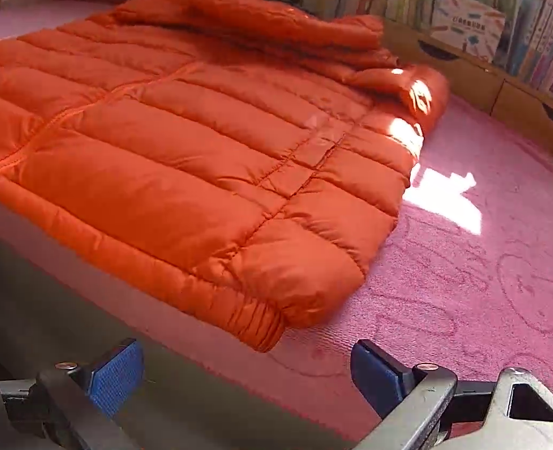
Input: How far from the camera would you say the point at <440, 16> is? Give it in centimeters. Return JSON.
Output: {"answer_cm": 55.4}
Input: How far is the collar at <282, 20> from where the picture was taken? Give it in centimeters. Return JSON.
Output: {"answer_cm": 39.1}
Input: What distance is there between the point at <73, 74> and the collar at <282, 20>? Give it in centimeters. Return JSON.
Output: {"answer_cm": 22.2}
